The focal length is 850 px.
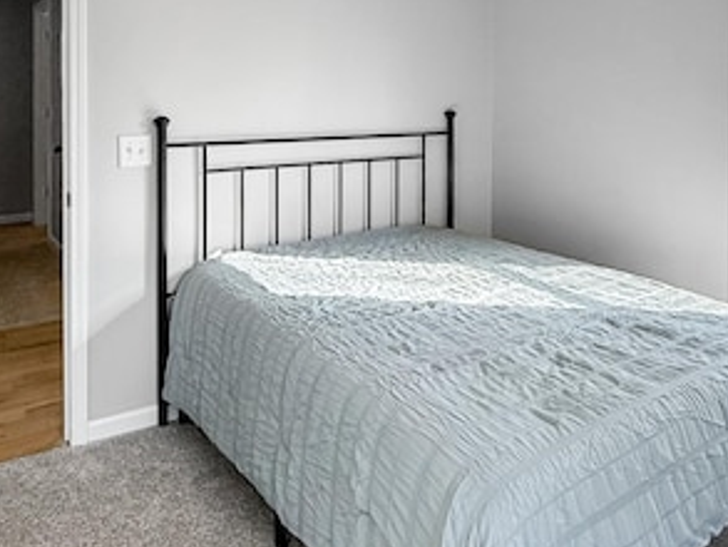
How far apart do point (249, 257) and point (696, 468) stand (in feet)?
6.44

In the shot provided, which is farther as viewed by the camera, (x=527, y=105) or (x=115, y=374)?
(x=527, y=105)

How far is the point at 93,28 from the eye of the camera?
3139 mm

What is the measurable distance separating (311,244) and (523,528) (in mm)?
2161

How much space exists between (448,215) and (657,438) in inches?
97.3

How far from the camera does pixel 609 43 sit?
351 cm

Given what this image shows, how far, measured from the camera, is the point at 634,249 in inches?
139

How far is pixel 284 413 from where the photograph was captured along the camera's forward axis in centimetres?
234

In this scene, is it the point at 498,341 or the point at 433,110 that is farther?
the point at 433,110

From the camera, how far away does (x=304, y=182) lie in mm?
3747

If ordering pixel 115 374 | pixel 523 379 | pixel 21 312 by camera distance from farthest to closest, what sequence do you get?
pixel 21 312 > pixel 115 374 > pixel 523 379

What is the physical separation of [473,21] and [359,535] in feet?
9.57

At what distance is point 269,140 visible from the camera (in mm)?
3583

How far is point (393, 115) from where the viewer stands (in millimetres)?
3948

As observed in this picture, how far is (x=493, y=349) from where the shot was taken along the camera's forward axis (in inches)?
87.2

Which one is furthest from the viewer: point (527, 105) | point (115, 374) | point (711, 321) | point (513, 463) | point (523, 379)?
point (527, 105)

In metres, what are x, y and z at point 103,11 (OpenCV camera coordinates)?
(-0.96, -0.98, 3.15)

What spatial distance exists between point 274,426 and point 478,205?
2.23 meters

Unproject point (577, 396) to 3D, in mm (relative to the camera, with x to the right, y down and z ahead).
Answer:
(483, 274, 1897)

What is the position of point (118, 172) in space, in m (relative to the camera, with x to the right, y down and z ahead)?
(-0.93, -0.39, 3.27)

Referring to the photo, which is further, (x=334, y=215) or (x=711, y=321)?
(x=334, y=215)

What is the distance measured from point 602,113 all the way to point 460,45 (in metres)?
0.87

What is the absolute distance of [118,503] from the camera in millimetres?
2885
